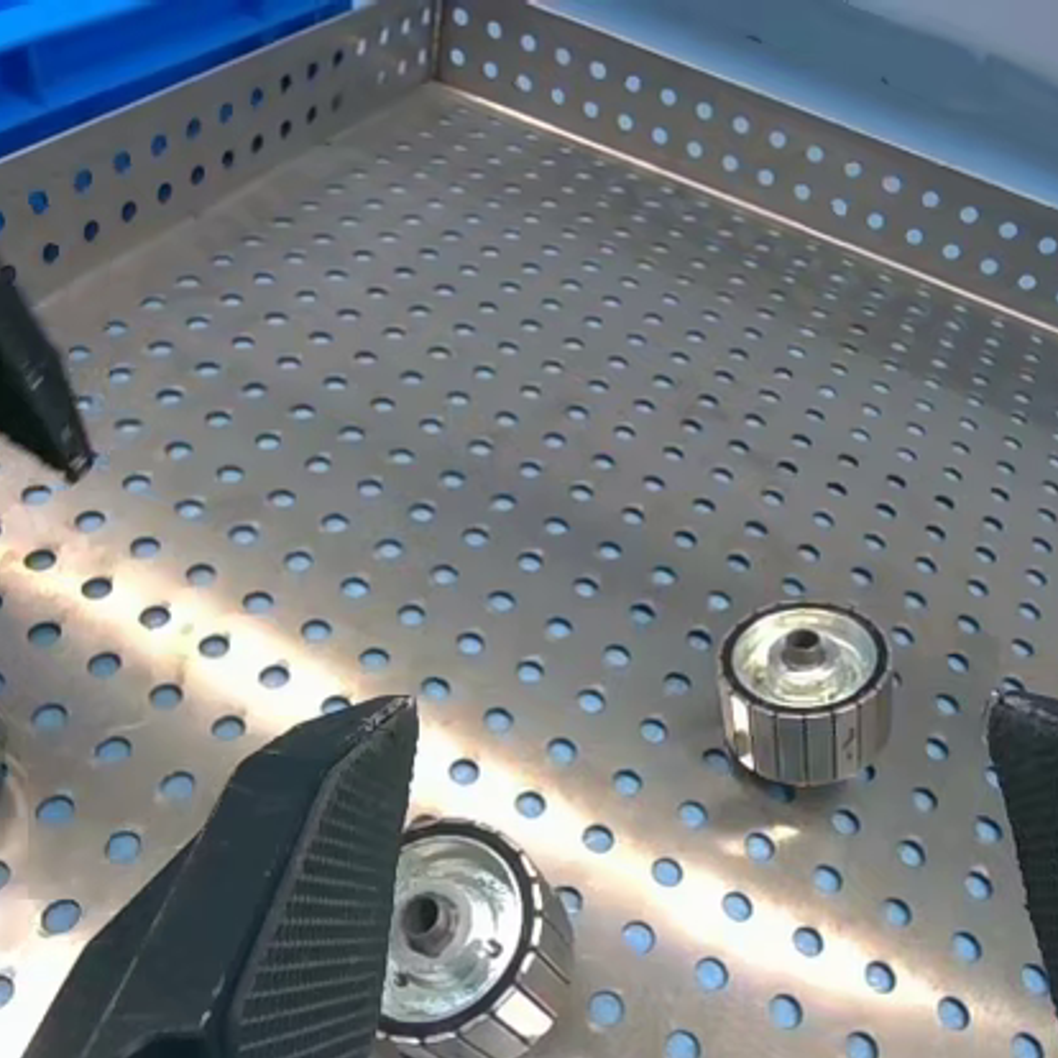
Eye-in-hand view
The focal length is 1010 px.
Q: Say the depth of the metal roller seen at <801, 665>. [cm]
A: 22.9
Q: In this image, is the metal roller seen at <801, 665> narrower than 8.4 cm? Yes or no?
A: Yes
